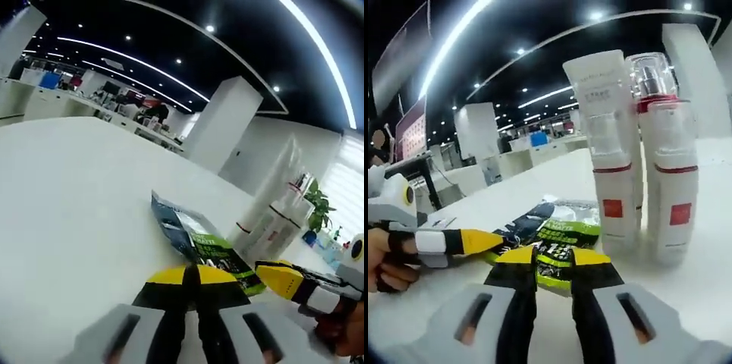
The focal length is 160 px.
### Verify: the tube at [607, 151] has smaller depth from the camera than the dark sachet at [527, 220]. Reply YES or NO.
YES

### Verify: the green sachet at [565, 231] has smaller depth from the camera than the red-banded bottle at [675, 182]. Reply YES or NO.
NO

### Verify: point [551, 305] has smaller depth from the camera than point [499, 50]. Reply YES or NO.
YES

### Verify: point [453, 134] has smaller depth from the camera than point [671, 202]. Reply YES or NO.
NO

### Verify: point [646, 67] has smaller depth from the camera than point [629, 88]. Reply YES or NO.
YES

### i need the depth for point [585, 271]
roughly 8.0 centimetres

### So how far is the dark sachet at [527, 220] from the green sachet at [565, 231]?
roughly 6.6 centimetres

